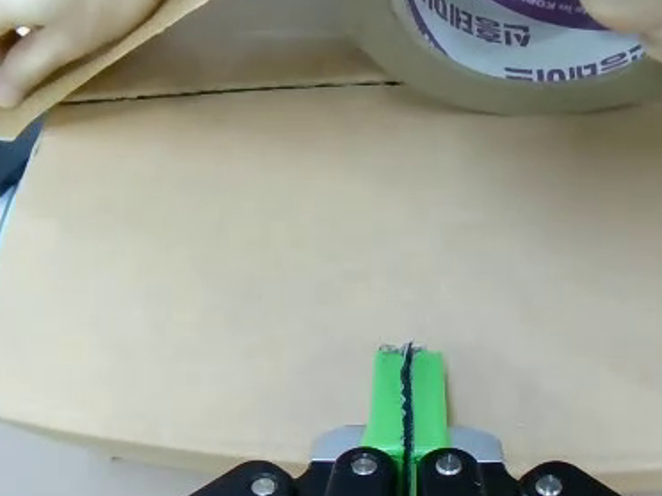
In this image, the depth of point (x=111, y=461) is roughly 28.7 centimetres.
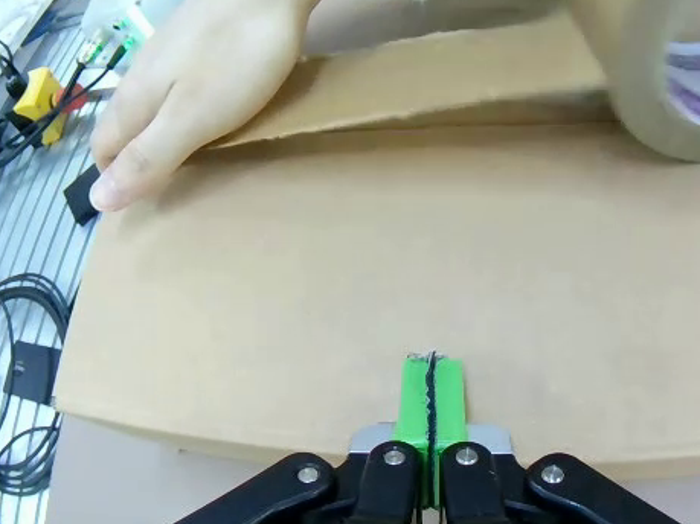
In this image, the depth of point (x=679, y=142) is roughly 16.2 centimetres.
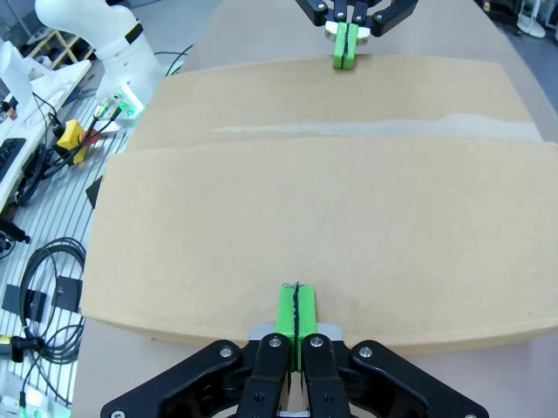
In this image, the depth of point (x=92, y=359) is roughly 26.9 centimetres.
